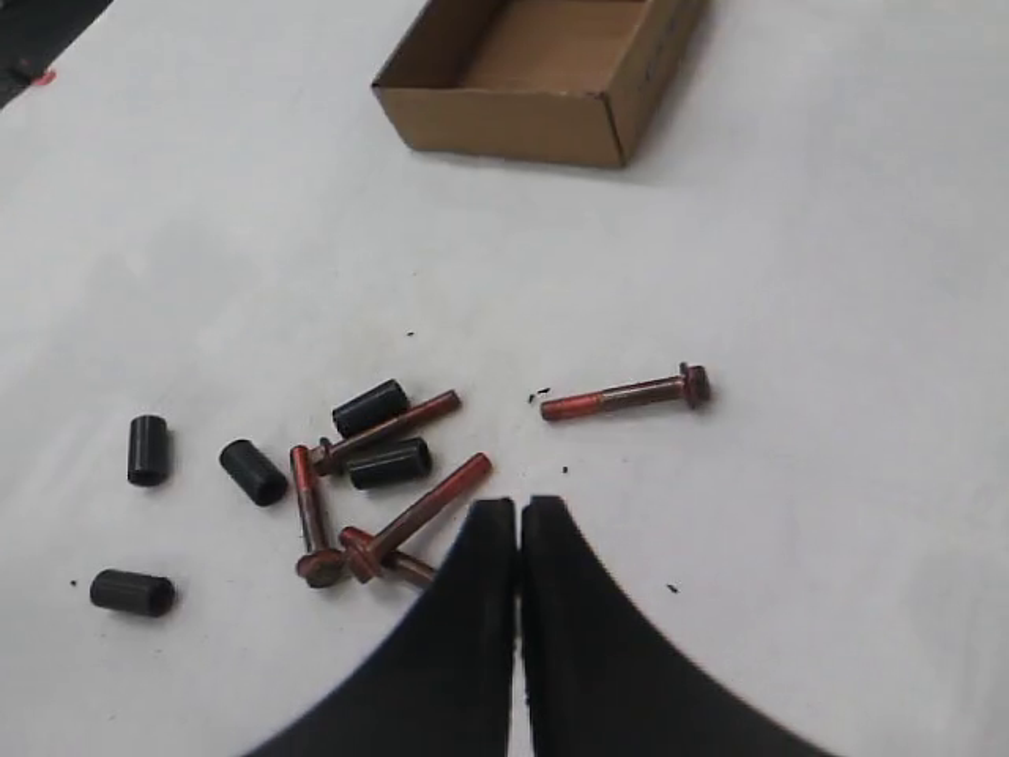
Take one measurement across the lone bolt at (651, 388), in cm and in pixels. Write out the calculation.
Physical size: about 7.0 cm
Edges: (548, 399), (708, 383)
Apparent size = sqrt((708 - 548)^2 + (399 - 383)^2) = 161 px
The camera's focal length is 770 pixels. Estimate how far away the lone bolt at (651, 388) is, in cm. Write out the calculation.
Depth = focal length * physical size / apparent size = 770 * 7.0 / 161 = 33.5 cm
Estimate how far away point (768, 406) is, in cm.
32.1
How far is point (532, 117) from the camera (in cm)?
41.2
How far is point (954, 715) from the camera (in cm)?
24.5
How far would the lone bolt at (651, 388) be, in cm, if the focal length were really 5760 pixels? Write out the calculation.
Depth = focal length * physical size / apparent size = 5760 * 7.0 / 161 = 250.4 cm
